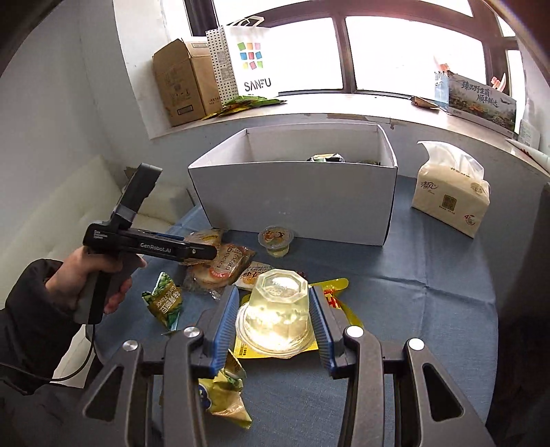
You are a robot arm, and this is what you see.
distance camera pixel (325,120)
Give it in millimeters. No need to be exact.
About 413 millimetres
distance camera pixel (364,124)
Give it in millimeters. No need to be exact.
About 332 millimetres
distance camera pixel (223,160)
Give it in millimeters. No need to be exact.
About 373 millimetres
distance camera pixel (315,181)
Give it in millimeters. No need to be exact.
About 238 millimetres
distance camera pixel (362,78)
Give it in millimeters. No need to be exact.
About 685 millimetres
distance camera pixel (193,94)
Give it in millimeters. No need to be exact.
About 665 millimetres
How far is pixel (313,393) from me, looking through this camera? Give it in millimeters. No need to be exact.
About 155 millimetres
